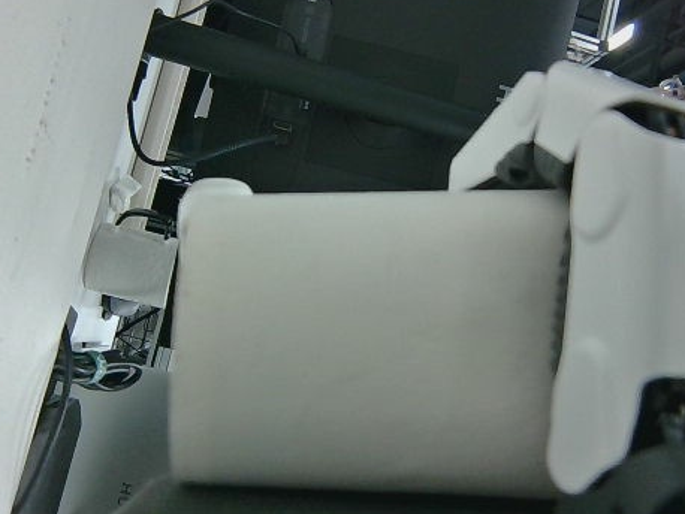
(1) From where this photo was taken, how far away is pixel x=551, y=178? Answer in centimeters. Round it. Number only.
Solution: 11
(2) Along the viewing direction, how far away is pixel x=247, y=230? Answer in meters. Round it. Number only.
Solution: 0.11
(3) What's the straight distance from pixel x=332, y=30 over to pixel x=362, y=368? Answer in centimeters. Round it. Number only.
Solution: 58
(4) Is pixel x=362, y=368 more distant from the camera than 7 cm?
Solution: Yes
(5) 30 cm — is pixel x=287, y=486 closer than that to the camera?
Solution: Yes
